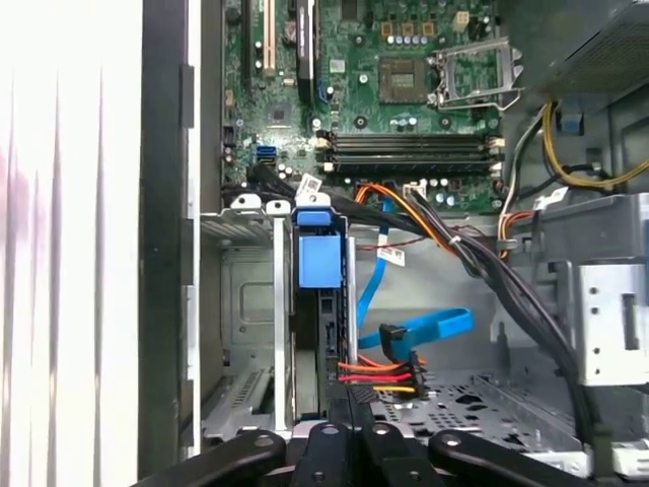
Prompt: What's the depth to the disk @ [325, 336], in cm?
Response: Looks like 20.7 cm.

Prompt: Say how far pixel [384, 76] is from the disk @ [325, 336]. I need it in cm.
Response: Estimated: 25.3 cm.

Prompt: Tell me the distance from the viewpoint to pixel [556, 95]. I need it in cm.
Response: It's about 33.4 cm away.

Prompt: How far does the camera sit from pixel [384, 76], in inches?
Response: 14.0 in, roughly.

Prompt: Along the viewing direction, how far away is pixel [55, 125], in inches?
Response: Approximately 14.4 in.

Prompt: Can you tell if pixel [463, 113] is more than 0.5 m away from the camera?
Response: nope

